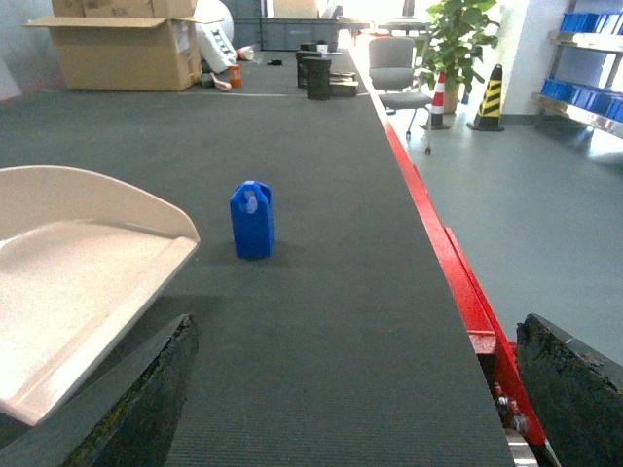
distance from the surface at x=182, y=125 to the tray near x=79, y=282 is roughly 831mm
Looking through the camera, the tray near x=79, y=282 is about 349mm away.
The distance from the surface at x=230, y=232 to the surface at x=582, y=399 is 526mm.
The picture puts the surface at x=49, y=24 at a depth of 1293mm.
